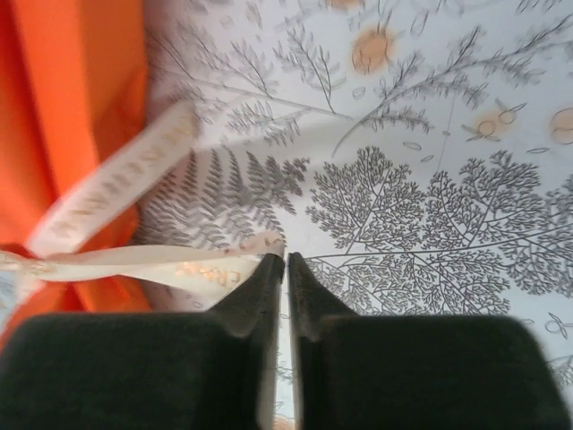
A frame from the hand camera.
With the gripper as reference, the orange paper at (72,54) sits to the left.
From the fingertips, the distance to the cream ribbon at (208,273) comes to 44 millimeters.
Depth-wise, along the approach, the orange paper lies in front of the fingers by 83 millimeters.
